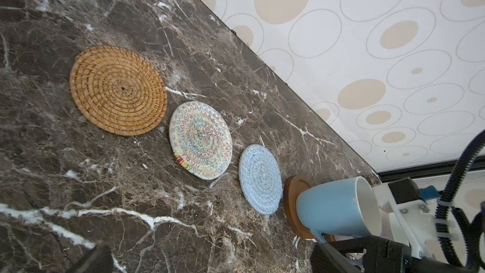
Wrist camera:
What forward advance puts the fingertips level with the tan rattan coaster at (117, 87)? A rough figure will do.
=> The tan rattan coaster at (117, 87): 175 mm.
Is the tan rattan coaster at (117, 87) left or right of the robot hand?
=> Pretty sure it's left.
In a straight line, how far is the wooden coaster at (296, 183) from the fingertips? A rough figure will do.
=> 337 mm.
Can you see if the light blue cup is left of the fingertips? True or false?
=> False.
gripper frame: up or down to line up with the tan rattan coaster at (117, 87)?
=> It's up in the gripper's frame.
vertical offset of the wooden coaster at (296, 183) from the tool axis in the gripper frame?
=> The up/down move of the end effector in its own frame that lines it up with the wooden coaster at (296, 183) is 155 mm down.
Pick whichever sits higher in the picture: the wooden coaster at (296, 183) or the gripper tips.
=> In the picture, the wooden coaster at (296, 183) appears higher than the gripper tips.
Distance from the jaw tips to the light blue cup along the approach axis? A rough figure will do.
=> 167 mm.
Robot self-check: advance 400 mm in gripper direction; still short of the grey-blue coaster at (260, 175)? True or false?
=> False.
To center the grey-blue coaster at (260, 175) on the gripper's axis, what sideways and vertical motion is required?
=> You'd move 83 mm to the right and 111 mm down.
